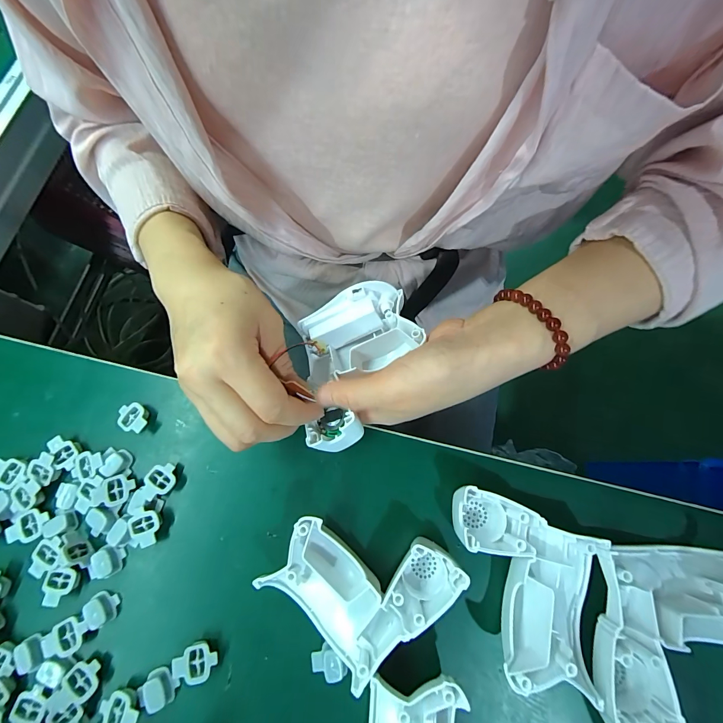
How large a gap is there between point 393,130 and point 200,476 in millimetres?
268

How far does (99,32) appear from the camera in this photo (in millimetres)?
164

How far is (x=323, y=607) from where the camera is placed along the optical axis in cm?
23.5

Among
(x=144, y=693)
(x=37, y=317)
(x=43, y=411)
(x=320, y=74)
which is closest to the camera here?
(x=320, y=74)

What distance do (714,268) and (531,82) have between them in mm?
148

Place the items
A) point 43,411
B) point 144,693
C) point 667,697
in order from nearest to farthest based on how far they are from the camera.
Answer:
point 667,697 → point 144,693 → point 43,411

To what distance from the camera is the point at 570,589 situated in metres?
0.231

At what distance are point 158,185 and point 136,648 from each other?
33.8 cm

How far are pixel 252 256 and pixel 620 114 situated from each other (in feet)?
1.136

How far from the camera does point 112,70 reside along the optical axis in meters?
0.174

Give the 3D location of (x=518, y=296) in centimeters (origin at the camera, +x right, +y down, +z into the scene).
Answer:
(9.9, -4.1, 21.9)

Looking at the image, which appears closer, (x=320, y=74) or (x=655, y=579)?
(x=320, y=74)

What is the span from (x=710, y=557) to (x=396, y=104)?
0.339m

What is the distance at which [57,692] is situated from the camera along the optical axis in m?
0.226

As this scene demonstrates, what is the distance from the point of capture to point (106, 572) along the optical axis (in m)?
0.249

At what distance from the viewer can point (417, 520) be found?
255 mm

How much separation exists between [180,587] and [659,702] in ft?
1.025

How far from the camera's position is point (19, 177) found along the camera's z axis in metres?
0.415

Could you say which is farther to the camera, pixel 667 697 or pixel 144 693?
pixel 144 693

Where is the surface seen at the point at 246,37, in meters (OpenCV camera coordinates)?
(-0.053, -0.148, 0.159)

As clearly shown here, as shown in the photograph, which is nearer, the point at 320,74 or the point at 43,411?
the point at 320,74

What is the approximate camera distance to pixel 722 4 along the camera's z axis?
0.150 m

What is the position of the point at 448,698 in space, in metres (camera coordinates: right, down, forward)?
(0.050, 0.192, 0.198)
